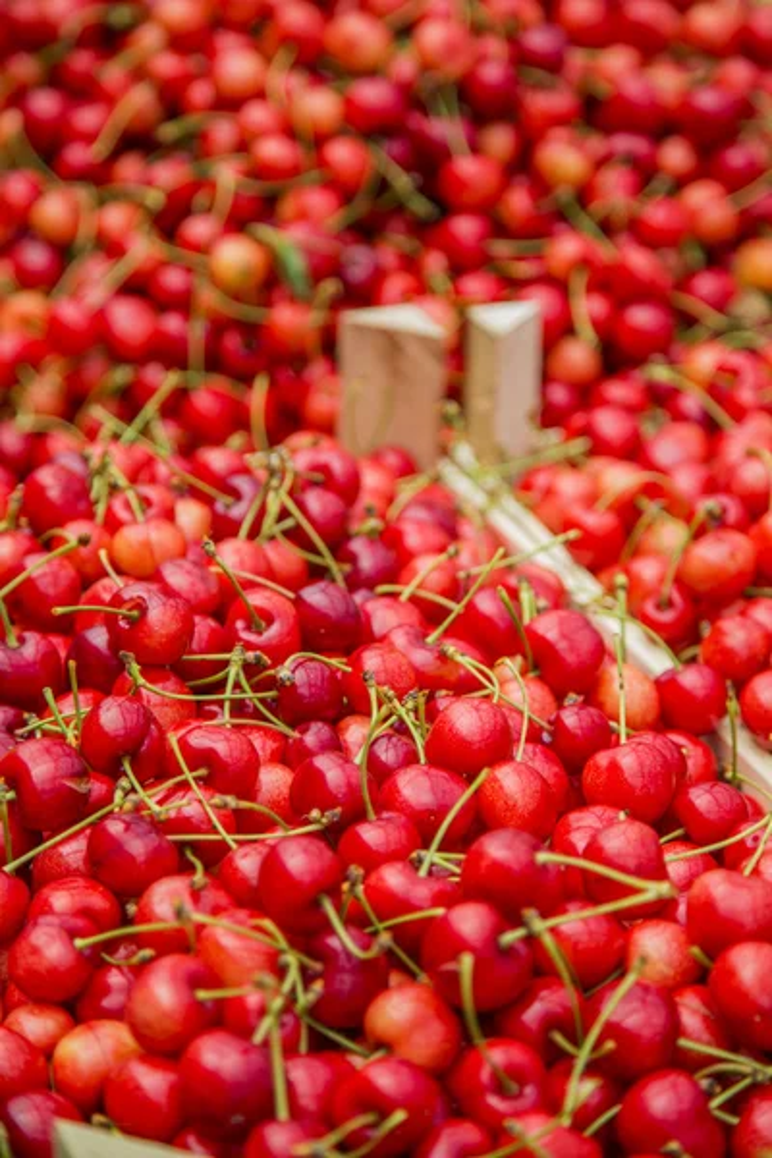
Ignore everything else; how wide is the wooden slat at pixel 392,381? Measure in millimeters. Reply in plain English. The wooden slat at pixel 392,381 has a width of 32 mm.
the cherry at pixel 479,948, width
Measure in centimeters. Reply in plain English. Edge to edge, the cherry at pixel 479,948 spans 2.2 cm.
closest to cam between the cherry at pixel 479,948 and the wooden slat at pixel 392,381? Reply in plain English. Of the wooden slat at pixel 392,381 and the cherry at pixel 479,948, the one nearer the lens is the cherry.
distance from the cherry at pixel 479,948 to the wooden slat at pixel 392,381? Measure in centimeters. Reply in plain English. The straight-line distance between the cherry at pixel 479,948 and the wooden slat at pixel 392,381 is 28.5 cm.
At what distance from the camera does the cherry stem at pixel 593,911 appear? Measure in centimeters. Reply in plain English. Relative to the camera, the cherry stem at pixel 593,911 sits at a depth of 39.3 cm.
